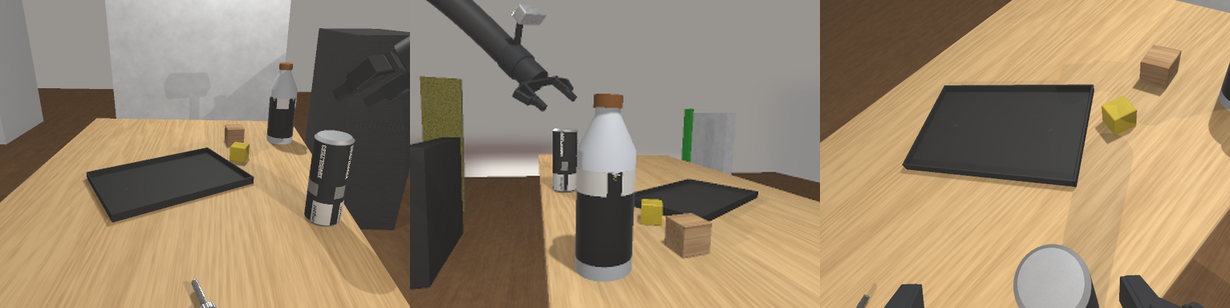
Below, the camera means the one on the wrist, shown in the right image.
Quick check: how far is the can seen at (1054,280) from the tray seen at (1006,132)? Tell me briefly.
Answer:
Around 29.2 centimeters.
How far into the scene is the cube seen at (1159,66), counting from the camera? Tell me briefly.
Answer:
Close to 42.8 centimeters.
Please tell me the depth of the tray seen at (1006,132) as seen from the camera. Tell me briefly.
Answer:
47.4 centimeters or so.
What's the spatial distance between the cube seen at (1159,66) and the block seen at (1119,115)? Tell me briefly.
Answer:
Just about 9.5 centimeters.
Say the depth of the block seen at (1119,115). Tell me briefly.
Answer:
Depth: 40.5 centimeters.
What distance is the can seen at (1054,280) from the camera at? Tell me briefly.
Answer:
Roughly 21.0 centimeters.
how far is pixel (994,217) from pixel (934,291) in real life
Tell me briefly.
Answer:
Just about 10.8 centimeters.
